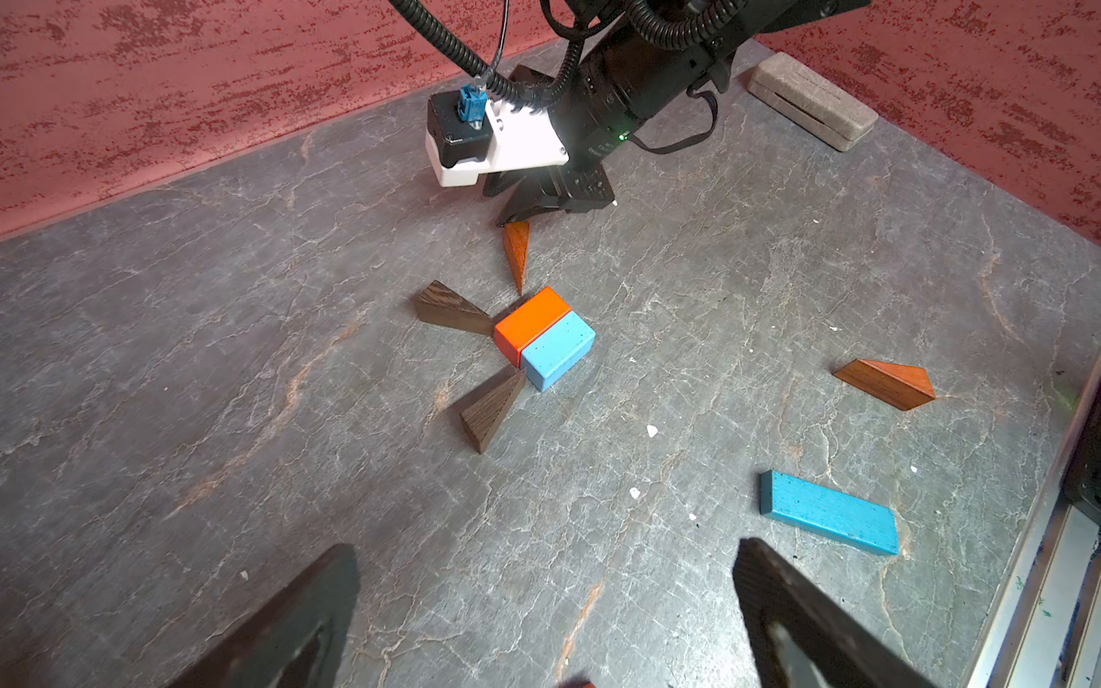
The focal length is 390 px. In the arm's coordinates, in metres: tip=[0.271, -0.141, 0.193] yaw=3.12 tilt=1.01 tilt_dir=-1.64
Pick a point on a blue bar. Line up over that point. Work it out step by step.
Blue bar: pixel (797, 503)
Where the gripper would land: (525, 578)
Offset right in the picture ≈ 0.195 m
Offset up in the picture ≈ 0.043 m
Picture right, in the arm's axes = (cos(yaw), sin(yaw)) = (cos(3.12), sin(3.12)) = (-1.000, 0.022)
Picture up, in the arm's axes = (-sin(yaw), cos(yaw)) = (-0.022, -1.000)
Move = offset right * picture right + offset up * picture up = 0.195 * (-1.000, 0.022) + 0.043 * (-0.022, -1.000) = (-0.196, -0.039) m
Goal = tip + move = (0.271, -0.141) + (-0.196, -0.039) = (0.075, -0.180) m
Distance to move = sqrt((-0.196)^2 + (-0.039)^2) = 0.200 m
Already lined up (within 0.02 m)? 0.200 >= 0.02, so no
